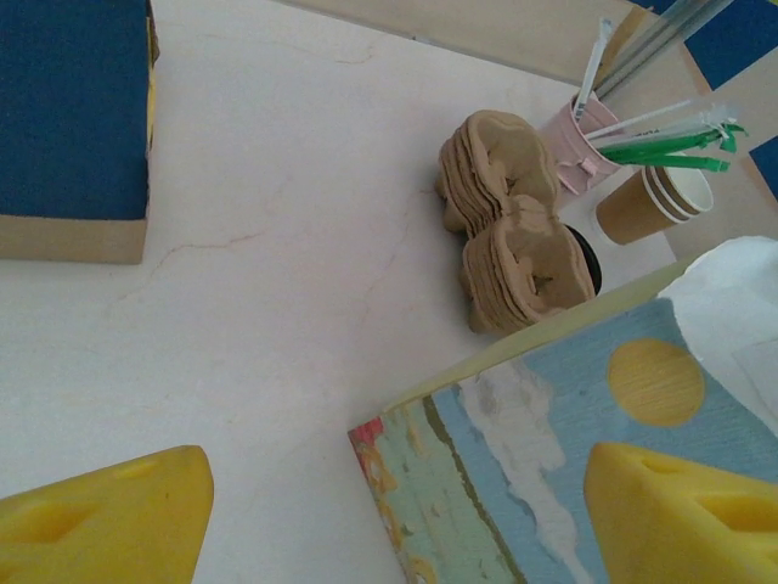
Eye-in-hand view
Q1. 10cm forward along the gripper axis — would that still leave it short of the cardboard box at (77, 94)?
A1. yes

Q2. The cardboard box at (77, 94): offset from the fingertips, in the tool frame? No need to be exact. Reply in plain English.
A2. Measured from the fingertips in the gripper frame, the cardboard box at (77, 94) lies 0.21m to the left, 0.05m up and 0.26m forward.

